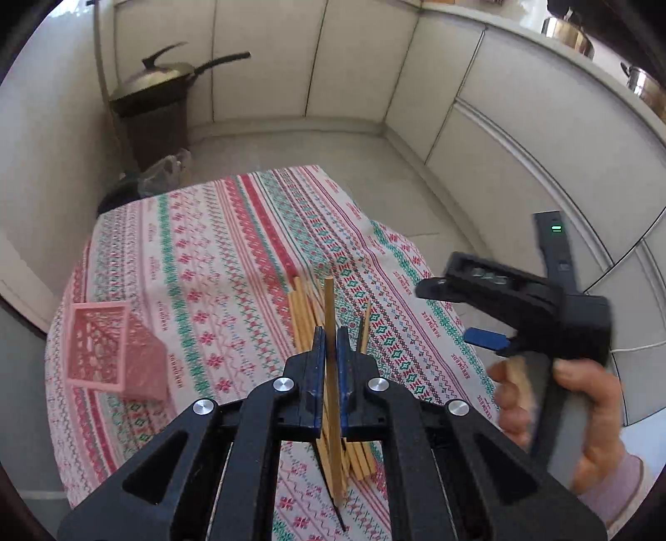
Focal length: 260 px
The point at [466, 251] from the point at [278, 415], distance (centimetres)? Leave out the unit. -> 90.8
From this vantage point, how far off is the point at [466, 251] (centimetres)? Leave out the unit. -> 82.2
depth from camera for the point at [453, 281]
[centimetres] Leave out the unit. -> 14.5
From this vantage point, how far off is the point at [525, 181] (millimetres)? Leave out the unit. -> 533
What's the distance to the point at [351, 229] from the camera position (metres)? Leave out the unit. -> 0.379
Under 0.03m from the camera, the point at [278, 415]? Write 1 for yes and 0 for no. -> 0
